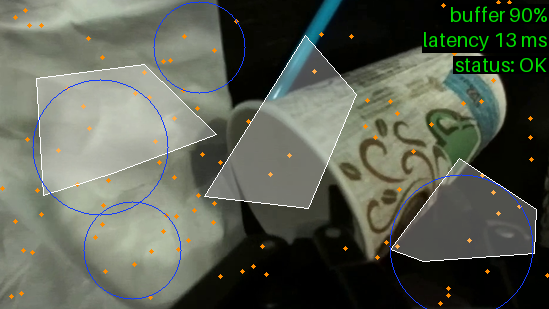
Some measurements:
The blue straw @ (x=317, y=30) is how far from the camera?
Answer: 8 in
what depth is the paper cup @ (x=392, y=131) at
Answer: 6 in
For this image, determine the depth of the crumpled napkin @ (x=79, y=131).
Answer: 7 in
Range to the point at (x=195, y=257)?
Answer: 8 in
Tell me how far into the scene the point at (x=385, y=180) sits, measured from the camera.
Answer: 6 in
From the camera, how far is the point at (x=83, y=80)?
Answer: 6 in
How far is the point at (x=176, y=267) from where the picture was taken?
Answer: 8 in
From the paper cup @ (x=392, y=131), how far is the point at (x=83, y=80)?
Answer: 4 in
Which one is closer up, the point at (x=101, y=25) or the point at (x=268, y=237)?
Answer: The point at (x=268, y=237)
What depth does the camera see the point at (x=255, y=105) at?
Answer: 6 in
